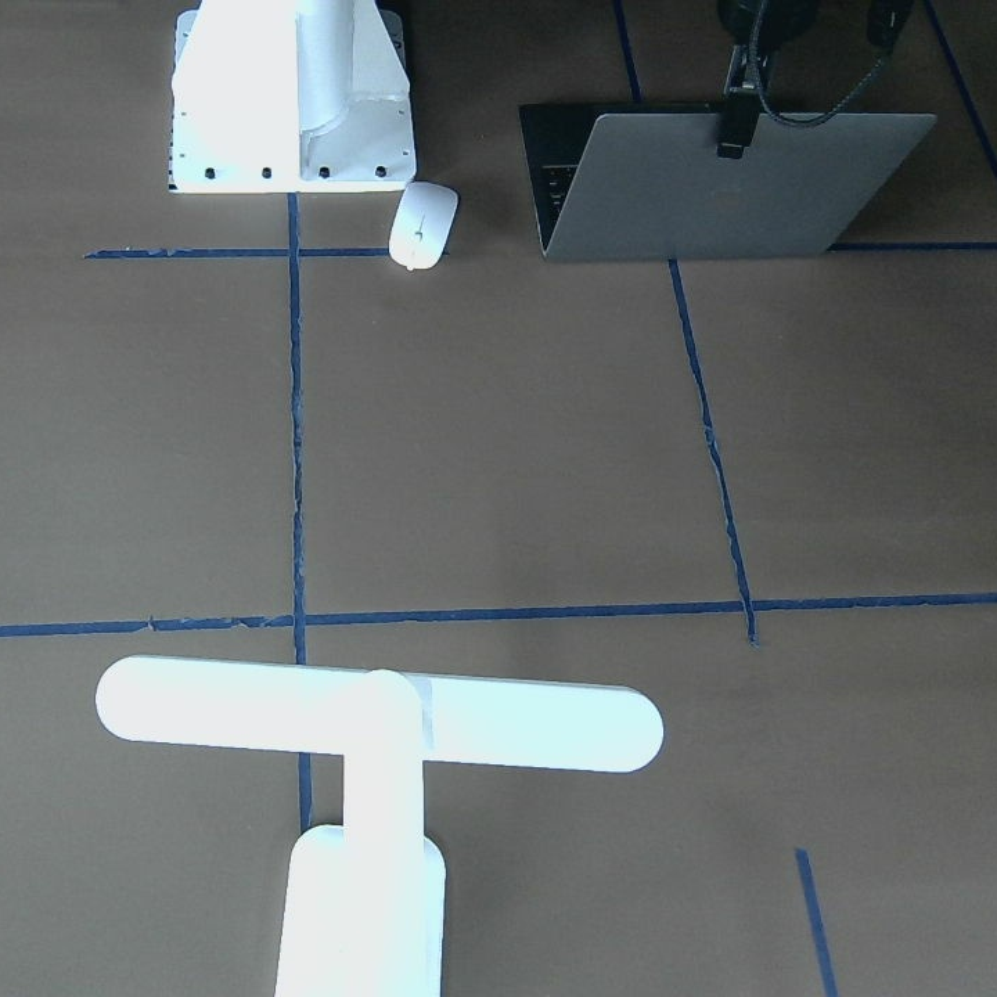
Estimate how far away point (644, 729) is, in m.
0.464
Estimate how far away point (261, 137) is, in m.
1.035
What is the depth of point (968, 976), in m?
0.744
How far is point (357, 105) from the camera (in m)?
1.060
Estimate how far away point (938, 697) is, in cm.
83.5
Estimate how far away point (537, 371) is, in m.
0.956
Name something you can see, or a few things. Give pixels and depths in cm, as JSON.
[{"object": "white computer mouse", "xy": [423, 220], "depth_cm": 99.2}, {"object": "white desk lamp", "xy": [363, 903], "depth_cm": 42.3}]
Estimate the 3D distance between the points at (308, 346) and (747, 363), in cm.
44.4
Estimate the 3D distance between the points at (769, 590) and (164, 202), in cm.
72.1
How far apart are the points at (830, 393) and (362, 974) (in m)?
0.784
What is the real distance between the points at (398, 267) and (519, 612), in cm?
38.5
